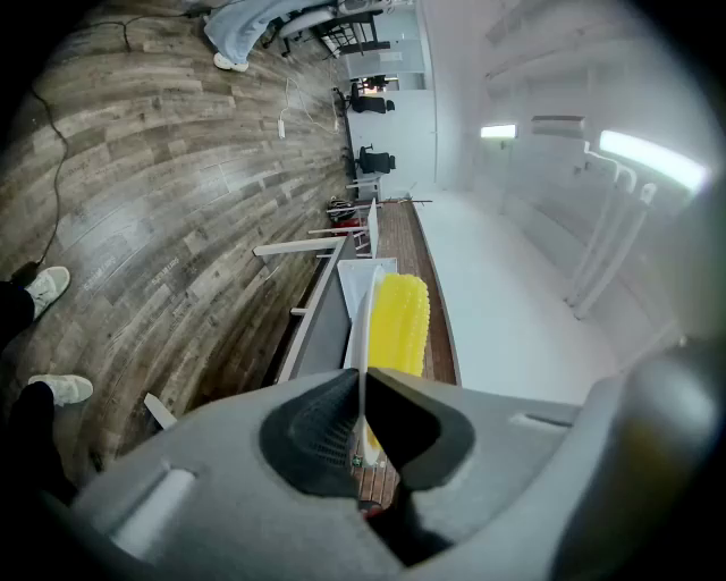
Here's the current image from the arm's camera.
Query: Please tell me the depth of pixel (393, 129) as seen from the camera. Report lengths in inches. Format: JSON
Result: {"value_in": 119.6}
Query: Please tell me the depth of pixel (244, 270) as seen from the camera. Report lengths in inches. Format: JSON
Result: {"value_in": 41.4}
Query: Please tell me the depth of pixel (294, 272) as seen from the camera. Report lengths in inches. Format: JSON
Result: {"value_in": 65.8}
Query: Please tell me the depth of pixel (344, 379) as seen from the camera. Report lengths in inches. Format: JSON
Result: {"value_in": 3.6}
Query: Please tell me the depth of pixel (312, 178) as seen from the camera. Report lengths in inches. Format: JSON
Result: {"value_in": 75.9}
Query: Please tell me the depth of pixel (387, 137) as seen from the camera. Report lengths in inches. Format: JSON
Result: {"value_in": 124.9}
